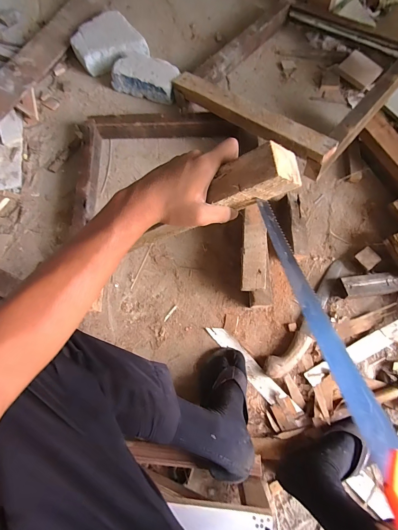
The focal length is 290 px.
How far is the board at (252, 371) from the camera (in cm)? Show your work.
Endpoints: (210, 328), (279, 403)
Physical size ≈ 24.5 cm
Apparent size = √((279 − 210)² + (403 − 328)²) = 102 px
Distance from the camera = focal length × physical size ÷ apparent size = 290 × 24.5 ÷ 102 = 69.7 cm
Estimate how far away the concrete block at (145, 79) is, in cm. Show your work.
Endpoints: (111, 69), (172, 85)
Physical size ≈ 19.9 cm
Apparent size = √((172 − 111)² + (85 − 69)²) = 63 px
Distance from the camera = focal length × physical size ÷ apparent size = 290 × 19.9 ÷ 63 = 91.6 cm
